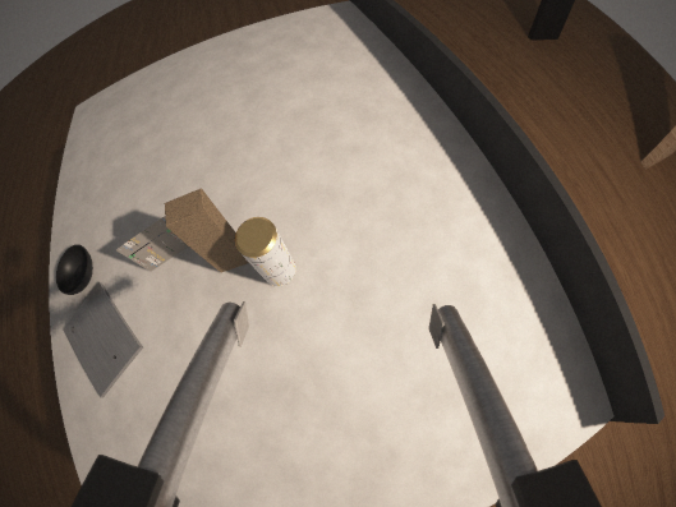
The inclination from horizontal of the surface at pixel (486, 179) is 0 degrees.
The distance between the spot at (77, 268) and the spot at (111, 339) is 19.2 cm.
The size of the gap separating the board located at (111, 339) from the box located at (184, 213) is 19.1 cm.
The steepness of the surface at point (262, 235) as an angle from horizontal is 0 degrees.
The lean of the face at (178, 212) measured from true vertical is 89 degrees.
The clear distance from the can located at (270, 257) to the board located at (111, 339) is 24.6 cm.
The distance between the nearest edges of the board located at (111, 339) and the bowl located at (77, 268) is 1.4 cm.
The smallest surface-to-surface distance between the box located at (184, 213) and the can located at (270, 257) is 2.4 cm.
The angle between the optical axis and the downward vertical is 21 degrees.
